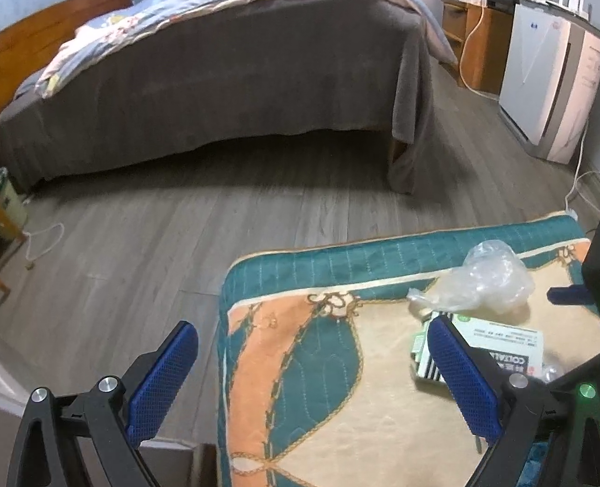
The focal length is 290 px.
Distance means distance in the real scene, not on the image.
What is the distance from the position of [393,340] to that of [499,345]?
10.5cm

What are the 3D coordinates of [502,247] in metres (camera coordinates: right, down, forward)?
(0.203, 0.005, 0.239)

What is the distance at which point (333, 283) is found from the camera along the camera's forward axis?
0.946 ft

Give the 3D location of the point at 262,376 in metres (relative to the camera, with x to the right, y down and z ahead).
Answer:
(-0.035, 0.121, 0.240)

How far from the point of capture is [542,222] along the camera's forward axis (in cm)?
29.7

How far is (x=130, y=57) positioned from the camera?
57.0 centimetres

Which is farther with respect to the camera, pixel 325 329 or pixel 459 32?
pixel 459 32

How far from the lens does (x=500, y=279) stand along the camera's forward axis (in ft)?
0.743

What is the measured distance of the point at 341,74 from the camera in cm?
55.0

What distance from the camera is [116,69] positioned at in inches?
23.33

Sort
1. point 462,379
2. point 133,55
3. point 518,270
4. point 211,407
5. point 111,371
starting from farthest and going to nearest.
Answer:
1. point 133,55
2. point 111,371
3. point 211,407
4. point 518,270
5. point 462,379

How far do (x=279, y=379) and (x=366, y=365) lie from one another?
0.079m

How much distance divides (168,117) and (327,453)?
83.5 cm

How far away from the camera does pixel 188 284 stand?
59.6 centimetres

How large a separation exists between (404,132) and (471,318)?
47.6 cm

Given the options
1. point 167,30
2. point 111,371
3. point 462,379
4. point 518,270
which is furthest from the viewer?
point 167,30

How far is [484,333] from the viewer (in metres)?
0.218

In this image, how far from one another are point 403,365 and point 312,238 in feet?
1.414

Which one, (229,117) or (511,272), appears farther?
(229,117)

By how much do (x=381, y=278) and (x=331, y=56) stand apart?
50.4 cm

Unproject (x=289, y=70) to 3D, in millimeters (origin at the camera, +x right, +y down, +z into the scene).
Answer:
(-29, -391, 568)

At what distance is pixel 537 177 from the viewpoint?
27.78 inches
